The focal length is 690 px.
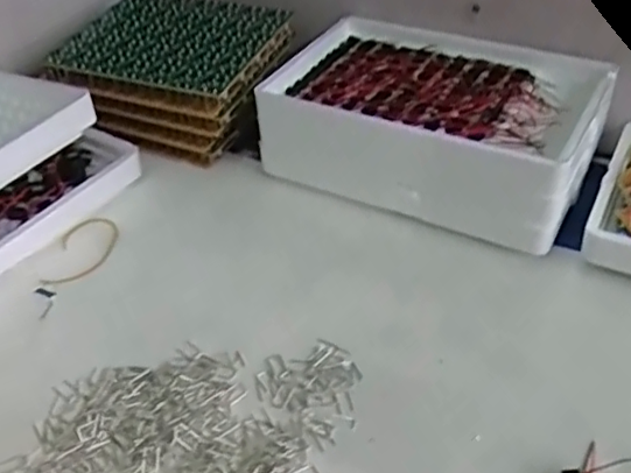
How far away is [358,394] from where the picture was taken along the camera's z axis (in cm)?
40.7

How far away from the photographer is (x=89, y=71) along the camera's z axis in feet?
1.88

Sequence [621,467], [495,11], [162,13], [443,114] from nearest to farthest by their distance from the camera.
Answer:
[621,467] → [443,114] → [495,11] → [162,13]

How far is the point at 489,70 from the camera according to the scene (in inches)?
22.07

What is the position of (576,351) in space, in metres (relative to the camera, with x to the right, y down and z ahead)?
(0.159, 0.070, 0.424)

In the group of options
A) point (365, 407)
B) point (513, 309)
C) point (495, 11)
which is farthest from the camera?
point (495, 11)

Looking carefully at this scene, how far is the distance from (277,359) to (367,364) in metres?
0.06

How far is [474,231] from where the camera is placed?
1.604 feet

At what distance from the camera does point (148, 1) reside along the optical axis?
65.9 cm

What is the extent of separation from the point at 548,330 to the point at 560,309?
2.2 centimetres

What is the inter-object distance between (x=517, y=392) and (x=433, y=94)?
236 millimetres

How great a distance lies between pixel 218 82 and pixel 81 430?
28.5cm

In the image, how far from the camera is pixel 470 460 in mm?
372

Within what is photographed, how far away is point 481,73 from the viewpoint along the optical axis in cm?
55.6

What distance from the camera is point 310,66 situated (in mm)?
583

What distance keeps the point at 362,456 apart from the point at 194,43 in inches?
15.04

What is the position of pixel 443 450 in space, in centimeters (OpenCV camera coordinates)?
(6.9, 11.6, 37.6)

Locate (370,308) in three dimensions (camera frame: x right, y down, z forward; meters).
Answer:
(0.037, 0.048, 0.465)

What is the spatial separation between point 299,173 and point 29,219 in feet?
0.65

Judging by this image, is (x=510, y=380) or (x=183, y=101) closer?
(x=510, y=380)

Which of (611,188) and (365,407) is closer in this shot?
(365,407)

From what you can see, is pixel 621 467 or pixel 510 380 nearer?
pixel 621 467

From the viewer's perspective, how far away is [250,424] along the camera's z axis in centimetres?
39.0
